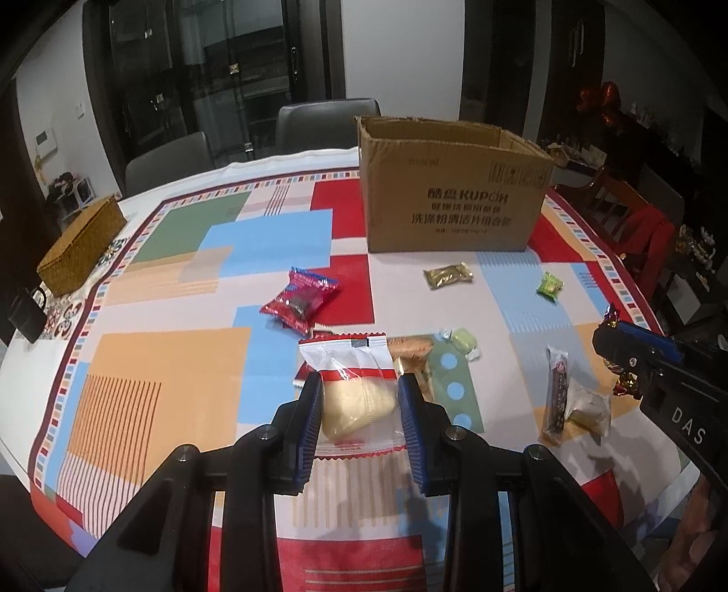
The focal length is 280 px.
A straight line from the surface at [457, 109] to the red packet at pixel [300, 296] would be one hundred forty-seven centimetres long.
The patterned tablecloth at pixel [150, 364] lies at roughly twenty-six centimetres from the camera.
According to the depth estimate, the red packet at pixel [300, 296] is twenty-nine centimetres from the camera.
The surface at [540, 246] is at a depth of thirty-seven centimetres.
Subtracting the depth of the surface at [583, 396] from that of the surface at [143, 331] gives ten centimetres.
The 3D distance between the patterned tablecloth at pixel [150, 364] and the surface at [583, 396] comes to forty-seven centimetres.
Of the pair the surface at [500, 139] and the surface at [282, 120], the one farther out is the surface at [282, 120].
